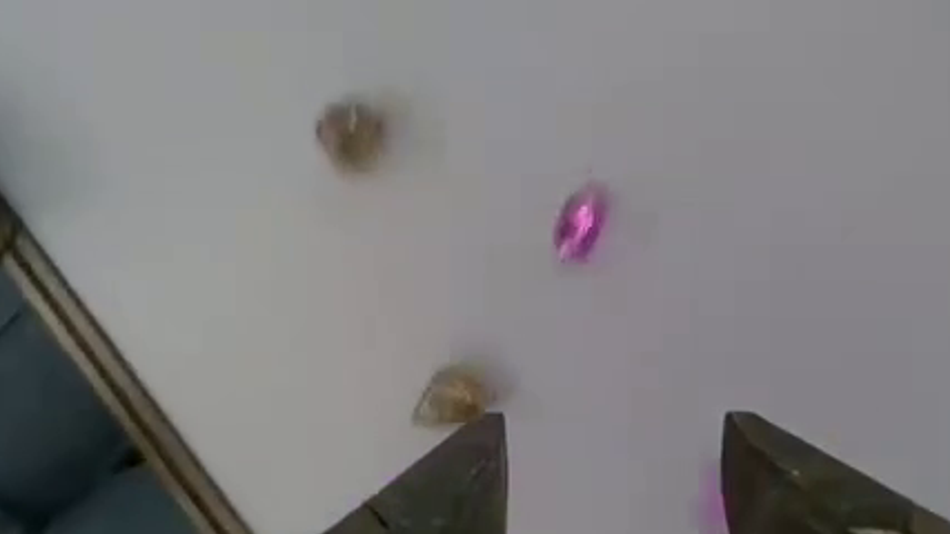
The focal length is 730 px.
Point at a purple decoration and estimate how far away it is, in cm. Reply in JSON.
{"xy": [588, 203], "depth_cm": 22.9}
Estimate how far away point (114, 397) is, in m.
0.305
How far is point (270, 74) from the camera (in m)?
0.259
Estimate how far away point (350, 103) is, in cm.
25.0
